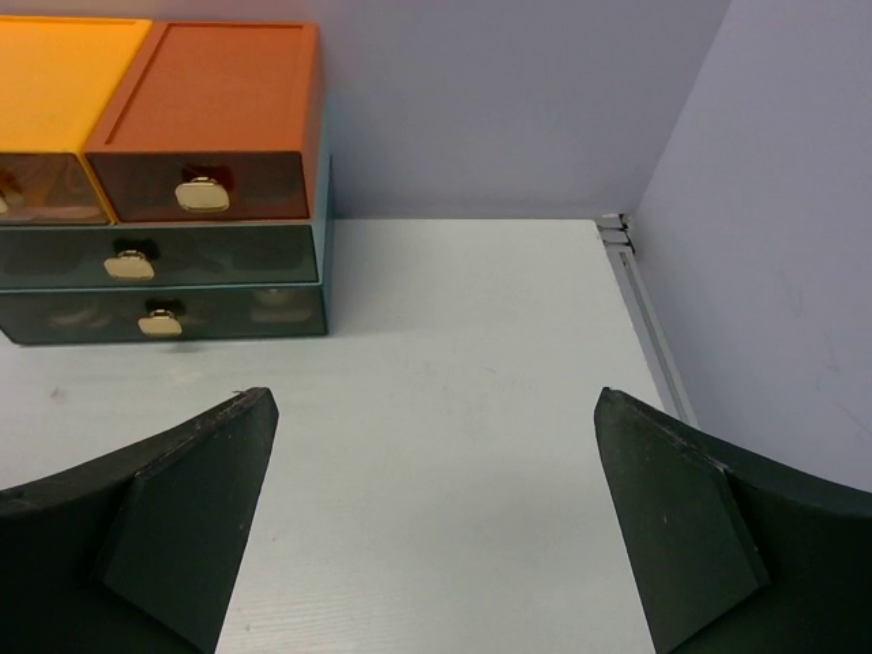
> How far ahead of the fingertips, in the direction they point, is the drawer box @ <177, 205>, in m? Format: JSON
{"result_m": 0.276}
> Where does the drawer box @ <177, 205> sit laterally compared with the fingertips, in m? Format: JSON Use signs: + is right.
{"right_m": -0.209}
